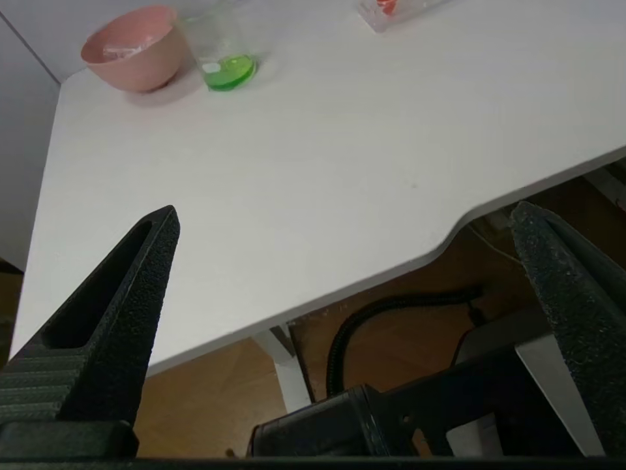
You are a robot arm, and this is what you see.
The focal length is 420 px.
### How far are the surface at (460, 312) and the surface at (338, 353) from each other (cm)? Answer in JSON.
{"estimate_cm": 35.4}

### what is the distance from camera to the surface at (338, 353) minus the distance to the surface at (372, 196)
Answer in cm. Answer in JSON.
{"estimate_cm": 75.7}

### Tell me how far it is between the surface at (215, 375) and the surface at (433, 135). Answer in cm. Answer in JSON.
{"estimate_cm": 107.5}

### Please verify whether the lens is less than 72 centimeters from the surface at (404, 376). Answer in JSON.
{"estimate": false}

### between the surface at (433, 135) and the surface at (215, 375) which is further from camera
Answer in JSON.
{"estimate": "surface at (215, 375)"}

